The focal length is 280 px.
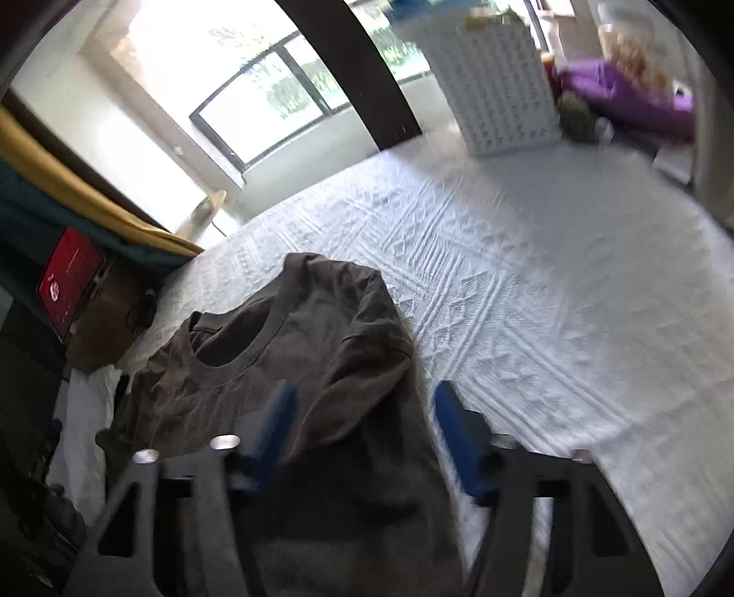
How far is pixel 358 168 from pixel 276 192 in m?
1.747

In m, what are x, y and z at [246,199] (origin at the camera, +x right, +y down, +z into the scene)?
(-0.848, -0.839, 1.803)

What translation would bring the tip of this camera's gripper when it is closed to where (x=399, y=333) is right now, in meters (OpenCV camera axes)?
(0.018, -0.027, 0.020)

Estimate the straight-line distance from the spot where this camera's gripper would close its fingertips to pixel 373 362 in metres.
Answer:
0.021

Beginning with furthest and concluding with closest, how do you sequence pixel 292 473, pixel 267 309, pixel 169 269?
pixel 169 269 > pixel 267 309 > pixel 292 473

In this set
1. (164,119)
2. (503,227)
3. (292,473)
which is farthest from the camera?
(164,119)

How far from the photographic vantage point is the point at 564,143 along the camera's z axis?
0.543 ft

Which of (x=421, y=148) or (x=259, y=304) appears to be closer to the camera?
(x=259, y=304)

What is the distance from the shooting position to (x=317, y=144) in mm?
1527

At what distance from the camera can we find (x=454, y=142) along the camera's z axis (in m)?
0.244

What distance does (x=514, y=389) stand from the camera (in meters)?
0.116

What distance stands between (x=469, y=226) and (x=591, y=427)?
0.146 meters

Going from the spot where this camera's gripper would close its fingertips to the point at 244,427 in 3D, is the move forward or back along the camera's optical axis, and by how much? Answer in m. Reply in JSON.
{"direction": "back", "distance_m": 0.051}

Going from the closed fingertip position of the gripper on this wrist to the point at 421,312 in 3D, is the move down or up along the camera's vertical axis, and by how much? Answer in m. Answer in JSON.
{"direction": "up", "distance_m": 0.038}

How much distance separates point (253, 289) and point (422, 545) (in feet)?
0.887

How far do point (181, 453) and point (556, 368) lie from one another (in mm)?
304

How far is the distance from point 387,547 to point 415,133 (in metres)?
0.418

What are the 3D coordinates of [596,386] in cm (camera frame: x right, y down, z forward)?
(10.6, 3.2, 9.3)

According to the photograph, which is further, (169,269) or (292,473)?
(169,269)

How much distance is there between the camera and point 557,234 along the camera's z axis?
13.9 centimetres

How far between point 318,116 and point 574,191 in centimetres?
181.3

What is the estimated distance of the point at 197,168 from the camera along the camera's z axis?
1.474 meters

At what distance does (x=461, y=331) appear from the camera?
14.6cm

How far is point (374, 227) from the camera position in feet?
0.757

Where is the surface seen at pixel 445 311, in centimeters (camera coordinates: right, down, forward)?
(4.7, -0.2, 15.8)

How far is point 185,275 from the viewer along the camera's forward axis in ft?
1.446

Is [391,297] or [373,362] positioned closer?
[373,362]
